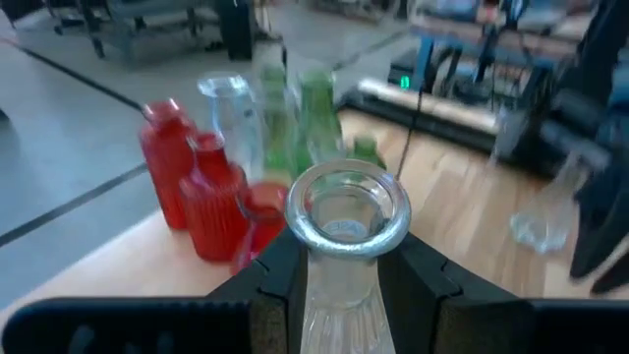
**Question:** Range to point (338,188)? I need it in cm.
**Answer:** about 10.4 cm

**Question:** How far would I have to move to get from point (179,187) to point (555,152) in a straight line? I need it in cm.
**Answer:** about 57.5 cm

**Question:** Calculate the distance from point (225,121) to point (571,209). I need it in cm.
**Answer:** about 42.7 cm

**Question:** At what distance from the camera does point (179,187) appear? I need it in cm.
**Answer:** about 27.3 cm

